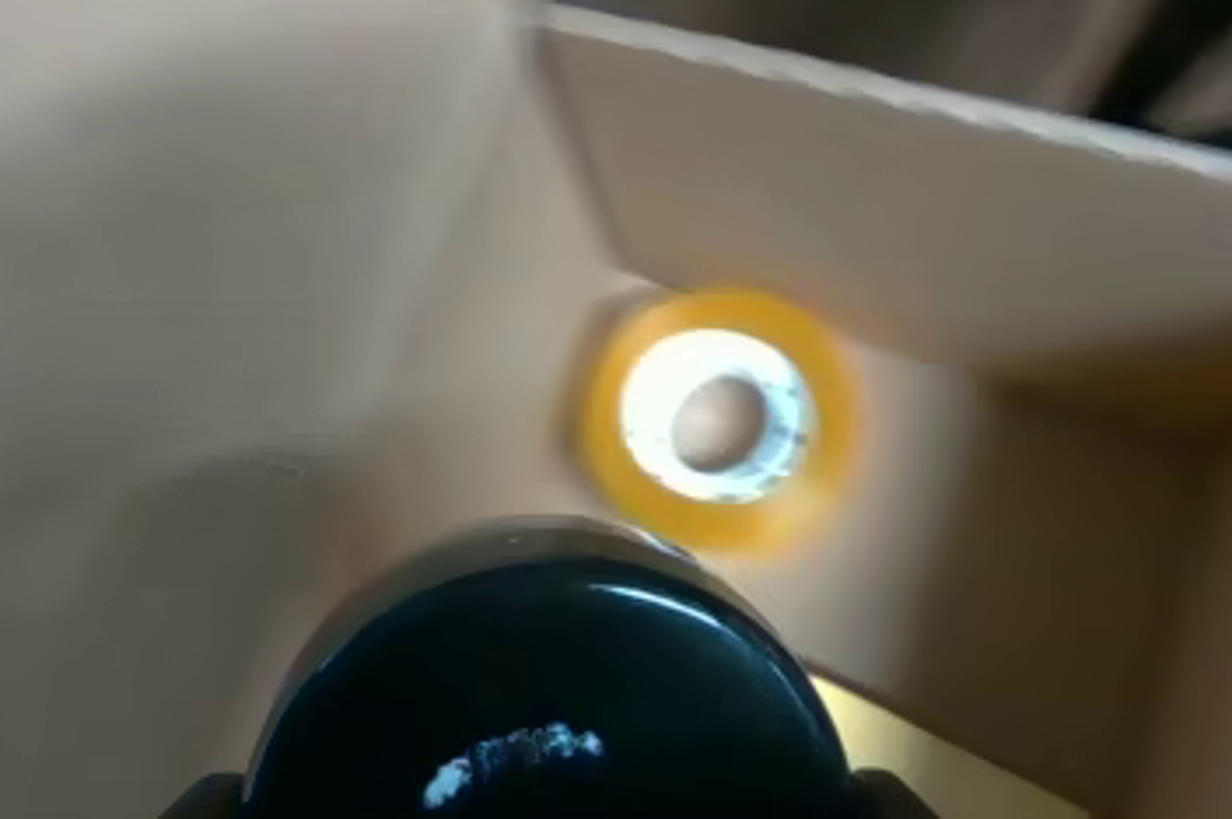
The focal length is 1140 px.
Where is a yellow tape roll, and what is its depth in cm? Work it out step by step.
Pixel: (719, 334)
Opposite edges: (583, 410), (856, 427)
Apparent span = sqrt((856 - 583)**2 + (427 - 410)**2) = 274 px
Actual span ~ 5.8 cm
Depth = focal length * actual span / apparent span = 1140 * 5.8 / 274 = 24.1 cm
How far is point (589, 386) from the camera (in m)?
0.253
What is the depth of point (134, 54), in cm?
17.9
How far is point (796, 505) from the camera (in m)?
0.239
